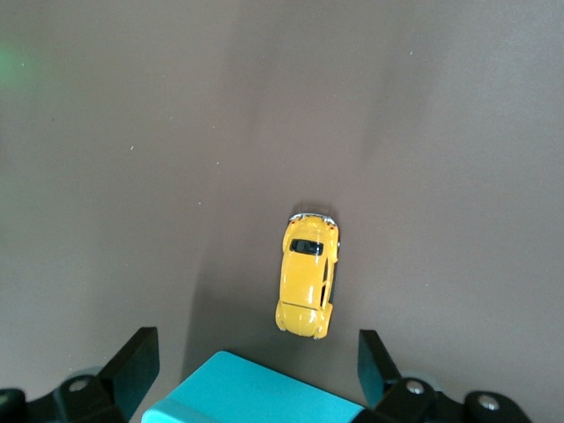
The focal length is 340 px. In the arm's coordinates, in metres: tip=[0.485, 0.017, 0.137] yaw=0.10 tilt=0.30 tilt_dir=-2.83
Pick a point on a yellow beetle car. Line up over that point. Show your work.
Yellow beetle car: pixel (310, 244)
Where the gripper would land: (309, 265)
Offset right in the image: about 0.000 m
Offset up in the image: about 0.016 m
Image right, in the arm's axes = (cos(yaw), sin(yaw)) = (cos(0.10), sin(0.10)) = (0.995, 0.100)
Image up, in the arm's axes = (-sin(yaw), cos(yaw)) = (-0.100, 0.995)
Move = offset right * image right + offset up * image up = 0.000 * (0.995, 0.100) + 0.016 * (-0.100, 0.995) = (-0.002, 0.016) m
Goal = tip + move = (0.485, 0.017) + (-0.002, 0.016) = (0.483, 0.033) m
Length of the move = sqrt((-0.002)^2 + 0.016^2) = 0.016 m
Lined up before moving (within 0.02 m)? 0.016 < 0.02, so yes
